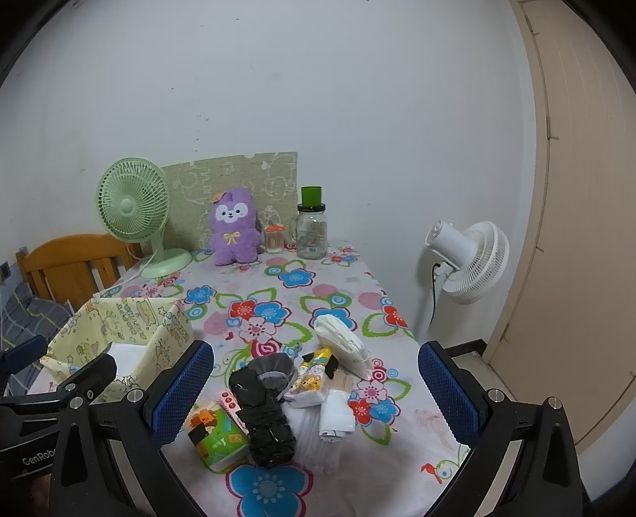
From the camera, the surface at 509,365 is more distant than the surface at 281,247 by 23 centimeters.
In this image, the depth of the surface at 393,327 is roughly 40 centimeters.
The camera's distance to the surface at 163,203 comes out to 49 centimeters.
